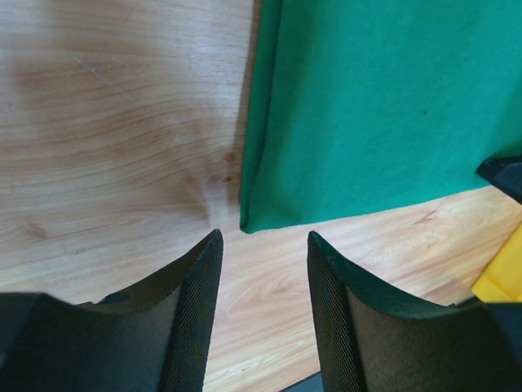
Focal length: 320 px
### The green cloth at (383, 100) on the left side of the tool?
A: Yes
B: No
B

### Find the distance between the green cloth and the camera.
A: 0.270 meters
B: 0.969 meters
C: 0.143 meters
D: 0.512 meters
C

